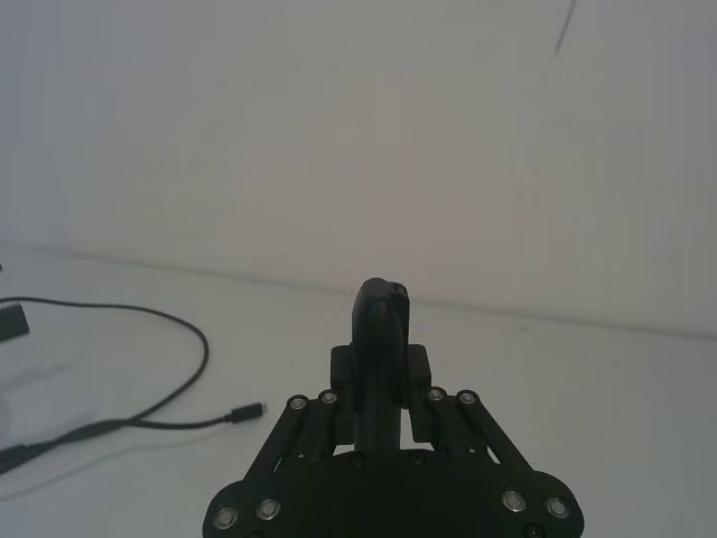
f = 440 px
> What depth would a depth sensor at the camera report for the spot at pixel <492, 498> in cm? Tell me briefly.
Maybe 9.8 cm.
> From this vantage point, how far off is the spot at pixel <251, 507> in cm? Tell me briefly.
Around 9.9 cm.
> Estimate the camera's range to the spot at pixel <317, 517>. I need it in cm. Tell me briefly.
Estimated at 9.6 cm.
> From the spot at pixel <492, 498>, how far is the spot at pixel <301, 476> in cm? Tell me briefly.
Somewhere around 4.5 cm.
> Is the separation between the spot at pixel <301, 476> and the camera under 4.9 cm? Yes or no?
no
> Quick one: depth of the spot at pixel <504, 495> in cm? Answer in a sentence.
Its depth is about 9.9 cm.
